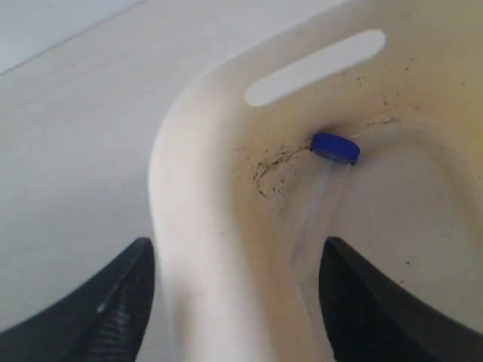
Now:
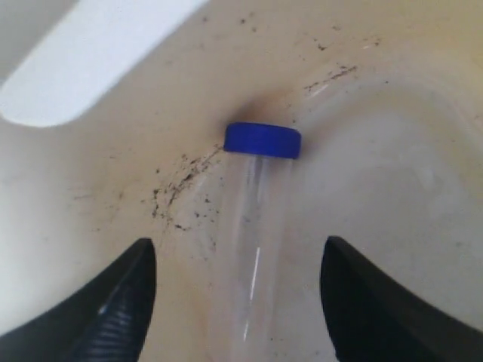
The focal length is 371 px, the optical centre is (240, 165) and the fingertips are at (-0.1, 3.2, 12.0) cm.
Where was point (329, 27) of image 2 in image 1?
[394, 92]
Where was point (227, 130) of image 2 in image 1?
[315, 136]
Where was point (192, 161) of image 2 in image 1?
[282, 152]
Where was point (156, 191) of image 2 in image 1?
[260, 164]
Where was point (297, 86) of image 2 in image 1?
[362, 122]
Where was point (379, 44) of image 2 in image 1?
[417, 110]
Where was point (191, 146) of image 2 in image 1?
[288, 142]
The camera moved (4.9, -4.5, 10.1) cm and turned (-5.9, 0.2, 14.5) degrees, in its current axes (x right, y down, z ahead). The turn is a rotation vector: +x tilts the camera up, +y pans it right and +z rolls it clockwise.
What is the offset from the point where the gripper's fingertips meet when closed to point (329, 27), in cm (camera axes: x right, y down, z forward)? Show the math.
Same point in image 1: (394, 92)
Lens distortion: small
With the camera's turn undone = (394, 92) rotated by (5.9, -0.2, -14.5) degrees = (369, 14)
Parallax in x = 369 − 329 = 40 px
Pixels from centre = 369 − 240 = 129 px
Depth = (focal length × move right − pixels from centre × move ahead) / parallax = (371 × 4.9 − 129 × 10.1) / 40 = (1817.9 − 1302.9) / 40 = 515 / 40 = 12.9 cm
Right of the camera = (x − centre x) × depth / focal length = (329 − 240) × 12.9 / 371 = 3.1 cm
Down from the camera = (y − centre y) × depth / focal length = (27 − 165) × 12.9 / 371 = -4.8 cm
From the fingertips = (right, down, depth) − fingertips = (3.1, -4.8, 12.9) − (-0.1, 3.2, 12.0) = (3.2, -8.0, 0.9) cm
Between the fingers? no
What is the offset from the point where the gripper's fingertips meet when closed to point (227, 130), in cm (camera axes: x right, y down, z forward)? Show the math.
Same point in image 1: (315, 136)
Lens distortion: small
With the camera's turn undone = (315, 136) rotated by (5.9, -0.2, -14.5) degrees = (300, 79)
Parallax in x = 300 − 227 = 73 px
Pixels from centre = 300 − 240 = 60 px
Depth = (focal length × move right − pixels from centre × move ahead) / parallax = (371 × 4.9 − 60 × 10.1) / 73 = (1817.9 − 606) / 73 = 1211.9 / 73 = 16.6 cm
Right of the camera = (x − centre x) × depth / focal length = (227 − 240) × 16.6 / 371 = -0.6 cm
Down from the camera = (y − centre y) × depth / focal length = (130 − 165) × 16.6 / 371 = -1.6 cm
From the fingertips = (right, down, depth) − fingertips = (-0.6, -1.6, 16.6) − (-0.1, 3.2, 12.0) = (-0.5, -4.8, 4.6) cm
Between the fingers? no
